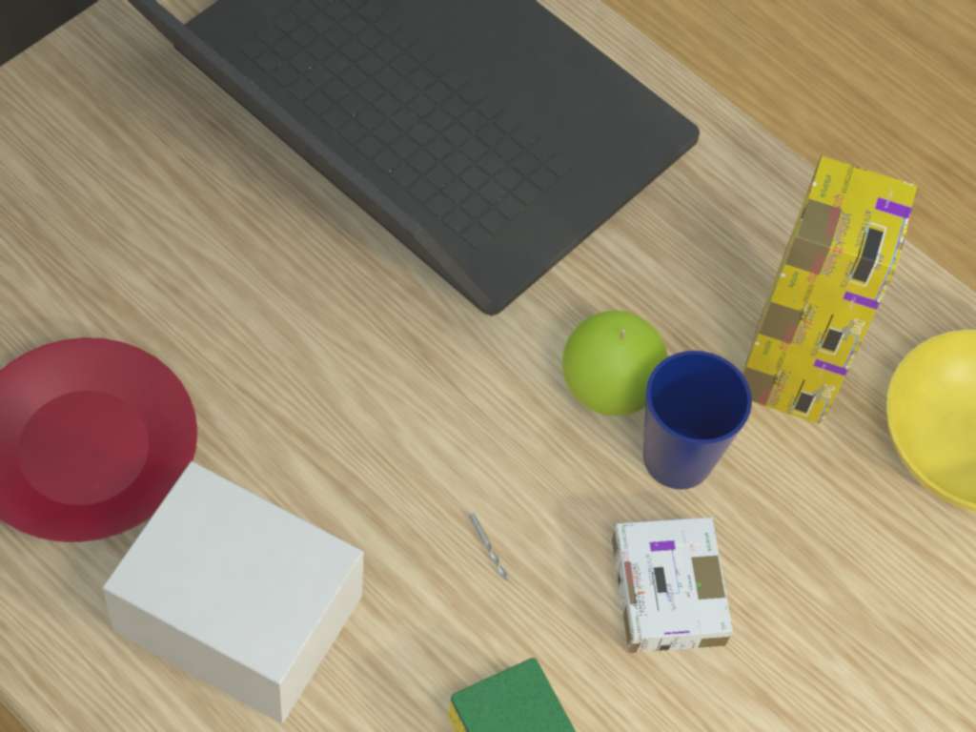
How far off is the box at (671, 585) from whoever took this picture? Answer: 1.29m
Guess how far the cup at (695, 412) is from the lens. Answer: 1.36m
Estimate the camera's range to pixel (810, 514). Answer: 1.35m
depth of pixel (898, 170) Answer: 2.28m
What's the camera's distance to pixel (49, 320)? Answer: 1.39m
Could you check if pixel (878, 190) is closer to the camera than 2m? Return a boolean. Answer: true
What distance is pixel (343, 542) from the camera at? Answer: 1.23m
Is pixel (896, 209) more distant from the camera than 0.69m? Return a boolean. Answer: true
